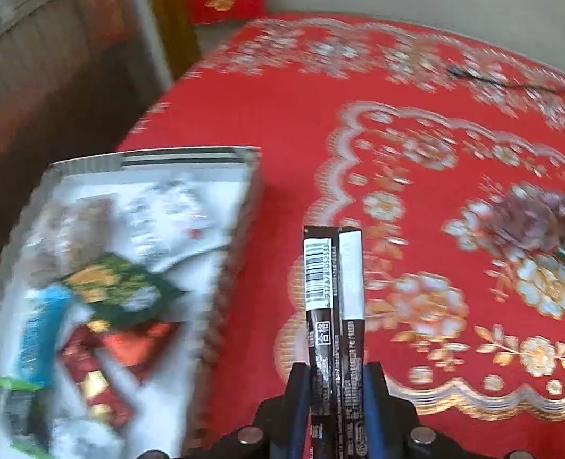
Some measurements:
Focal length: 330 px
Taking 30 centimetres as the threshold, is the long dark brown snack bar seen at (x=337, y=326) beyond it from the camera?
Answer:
no
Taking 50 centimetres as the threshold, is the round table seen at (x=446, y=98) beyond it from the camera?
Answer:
no
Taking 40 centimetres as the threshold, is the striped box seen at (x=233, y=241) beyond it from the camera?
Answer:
no
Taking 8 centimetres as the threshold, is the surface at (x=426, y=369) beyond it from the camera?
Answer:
yes
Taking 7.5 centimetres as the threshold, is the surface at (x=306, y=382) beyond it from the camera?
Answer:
yes
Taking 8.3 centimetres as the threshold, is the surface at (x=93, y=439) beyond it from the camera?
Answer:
yes
